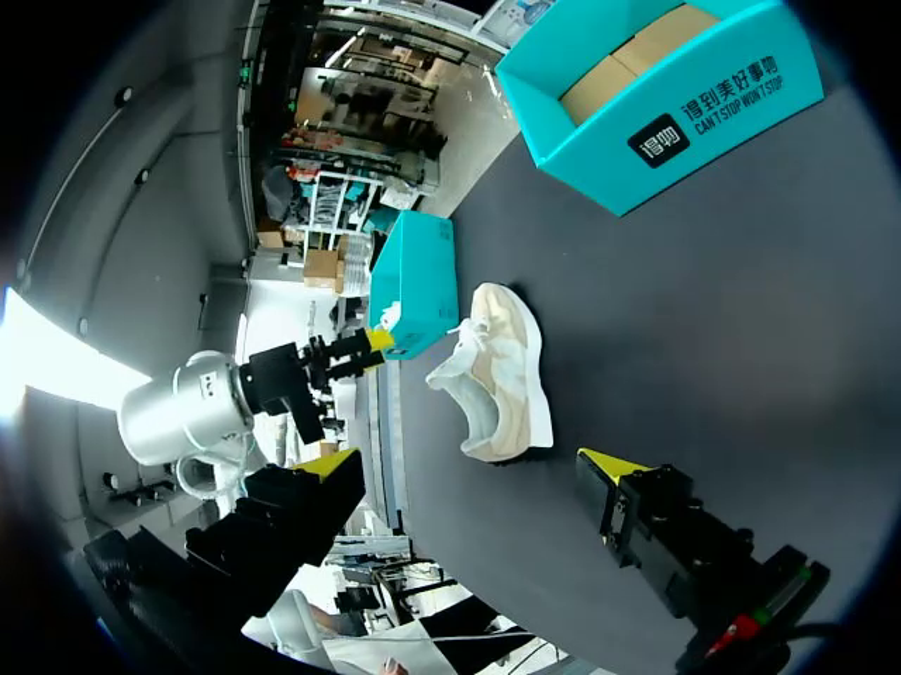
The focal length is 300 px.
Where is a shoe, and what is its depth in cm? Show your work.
Position in the image: (489, 373)
Edges: (426, 380), (538, 367)
Size in the image = √((538 - 426)² + (380 - 367)²) = 113 px
Actual size ≈ 15.8 cm
Distance = focal length × actual size / size in the image = 300 × 15.8 / 113 = 41.9 cm
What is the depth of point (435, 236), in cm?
69.6
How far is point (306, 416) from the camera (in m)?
0.27
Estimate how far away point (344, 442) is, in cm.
420.2
